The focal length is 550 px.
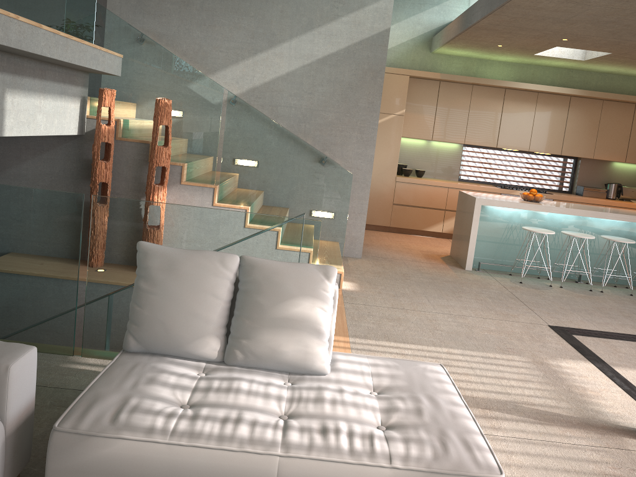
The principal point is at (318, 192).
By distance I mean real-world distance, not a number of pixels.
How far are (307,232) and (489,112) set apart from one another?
642cm

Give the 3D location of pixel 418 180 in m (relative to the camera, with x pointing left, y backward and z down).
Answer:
(-1.58, -8.65, -0.19)

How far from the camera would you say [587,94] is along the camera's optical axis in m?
8.50

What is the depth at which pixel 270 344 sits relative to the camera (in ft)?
8.07

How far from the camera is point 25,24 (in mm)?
3392

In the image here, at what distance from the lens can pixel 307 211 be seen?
5.31 meters

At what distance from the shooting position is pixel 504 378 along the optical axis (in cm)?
366

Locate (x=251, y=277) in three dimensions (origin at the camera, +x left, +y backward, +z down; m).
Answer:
(0.31, -2.55, 0.40)

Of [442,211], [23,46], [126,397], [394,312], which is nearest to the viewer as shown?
[126,397]

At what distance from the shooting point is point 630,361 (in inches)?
169

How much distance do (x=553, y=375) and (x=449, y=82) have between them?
18.9 ft

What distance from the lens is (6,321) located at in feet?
10.6

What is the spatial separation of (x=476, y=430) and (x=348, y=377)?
2.00ft

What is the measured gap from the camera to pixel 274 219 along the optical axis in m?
3.17

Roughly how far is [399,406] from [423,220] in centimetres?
662

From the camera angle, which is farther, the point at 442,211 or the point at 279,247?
the point at 442,211

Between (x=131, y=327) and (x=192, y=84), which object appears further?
(x=192, y=84)

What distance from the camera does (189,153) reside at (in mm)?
5248

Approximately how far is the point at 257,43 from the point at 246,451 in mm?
5280

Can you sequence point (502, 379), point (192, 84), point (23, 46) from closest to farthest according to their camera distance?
point (23, 46), point (502, 379), point (192, 84)

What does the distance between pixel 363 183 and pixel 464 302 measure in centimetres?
194

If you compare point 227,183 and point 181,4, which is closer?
point 227,183

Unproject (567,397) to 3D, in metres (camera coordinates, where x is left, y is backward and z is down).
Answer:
(-1.58, -3.47, 1.30)
